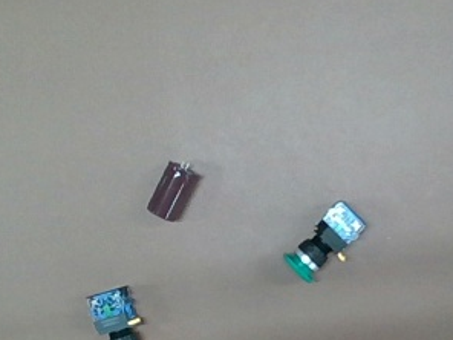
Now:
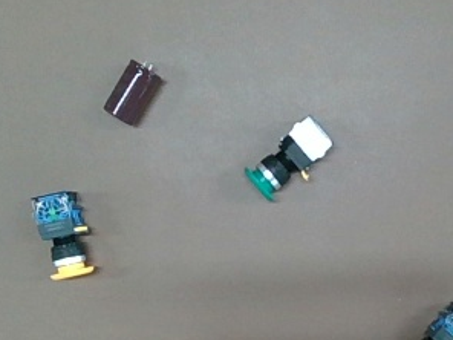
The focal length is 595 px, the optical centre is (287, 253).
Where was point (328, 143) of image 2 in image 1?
[361, 224]
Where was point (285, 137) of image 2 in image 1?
[319, 221]
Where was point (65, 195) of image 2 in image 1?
[117, 291]
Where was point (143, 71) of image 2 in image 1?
[180, 172]
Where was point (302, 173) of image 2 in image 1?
[338, 255]
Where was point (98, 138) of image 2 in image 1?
[143, 235]
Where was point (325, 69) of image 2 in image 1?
[352, 153]
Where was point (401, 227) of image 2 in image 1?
[438, 297]
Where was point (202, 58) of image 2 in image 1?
[235, 153]
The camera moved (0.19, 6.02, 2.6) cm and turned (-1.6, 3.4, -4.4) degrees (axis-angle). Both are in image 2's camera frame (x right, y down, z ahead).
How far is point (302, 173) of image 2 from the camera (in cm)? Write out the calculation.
Same point in image 1: (338, 255)
Lens distortion: small
Without the rotation = (338, 255) rotated by (1.6, -3.4, 4.4) degrees = (303, 241)
Shift in y = 241 - 173 = 68 px
Pixels from centre = 241 - 253 = -12 px
Depth = (focal length * move down - pixels from centre * move ahead) / shift = (595 * 6.02 - (-12) * 2.6) / 68 = (3581.9 - (-31.2)) / 68 = 3613.1 / 68 = 53.1 cm
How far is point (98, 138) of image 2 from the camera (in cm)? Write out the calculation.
Same point in image 1: (143, 235)
Lens distortion: small
Without the rotation = (143, 235) rotated by (1.6, -3.4, 4.4) degrees = (107, 205)
Shift in y = 205 - 138 = 67 px
Pixels from centre = 205 - 253 = -48 px
Depth = (focal length * move down - pixels from centre * move ahead) / shift = (595 * 6.02 - (-48) * 2.6) / 67 = (3581.9 - (-124.8)) / 67 = 3706.7 / 67 = 55.3 cm
